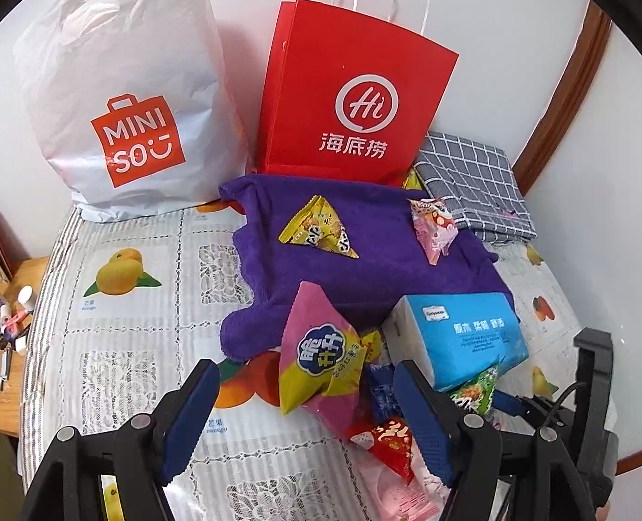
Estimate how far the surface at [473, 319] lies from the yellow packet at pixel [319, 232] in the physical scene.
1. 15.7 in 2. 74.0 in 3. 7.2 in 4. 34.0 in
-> 3
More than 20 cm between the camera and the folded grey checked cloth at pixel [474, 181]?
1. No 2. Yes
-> 2
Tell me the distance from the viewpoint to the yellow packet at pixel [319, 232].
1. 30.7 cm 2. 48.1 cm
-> 1
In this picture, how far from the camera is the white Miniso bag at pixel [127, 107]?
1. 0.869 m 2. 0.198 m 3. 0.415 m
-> 2
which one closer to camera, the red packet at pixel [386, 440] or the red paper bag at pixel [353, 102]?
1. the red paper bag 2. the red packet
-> 2
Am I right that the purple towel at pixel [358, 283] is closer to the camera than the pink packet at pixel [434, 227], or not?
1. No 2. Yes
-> 2
